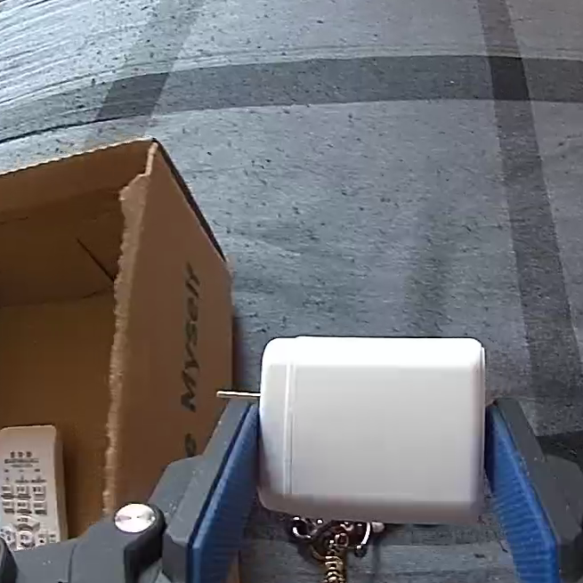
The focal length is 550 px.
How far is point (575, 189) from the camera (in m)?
0.35
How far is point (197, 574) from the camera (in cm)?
6.7
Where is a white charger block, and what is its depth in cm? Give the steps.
Pixel: (372, 430)
Opposite edges: (370, 520), (372, 338)
Size in pixels = sqrt((372 - 370)**2 + (520 - 338)**2) = 182 px
Real size ~ 4.0 cm
Distance from the camera = focal length * real size / size in pixels = 550 * 4.0 / 182 = 12.1 cm
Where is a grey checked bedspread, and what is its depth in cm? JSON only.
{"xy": [485, 96], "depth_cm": 39.3}
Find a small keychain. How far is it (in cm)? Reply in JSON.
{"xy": [327, 538], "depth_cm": 24.5}
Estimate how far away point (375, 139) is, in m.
0.38
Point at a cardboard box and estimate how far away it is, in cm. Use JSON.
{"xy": [65, 293], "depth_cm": 30.4}
